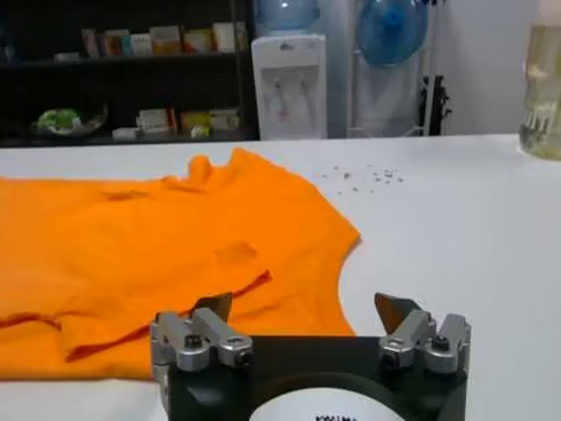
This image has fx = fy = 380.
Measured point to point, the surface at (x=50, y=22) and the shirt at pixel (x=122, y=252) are 210 cm apart.
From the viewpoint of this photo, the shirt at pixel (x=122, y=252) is 38 cm away.
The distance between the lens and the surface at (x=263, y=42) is 148 cm.
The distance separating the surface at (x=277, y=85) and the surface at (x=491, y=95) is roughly 108 cm.
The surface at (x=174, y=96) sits 200 cm from the camera.
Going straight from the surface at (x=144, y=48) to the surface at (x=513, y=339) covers 197 cm.
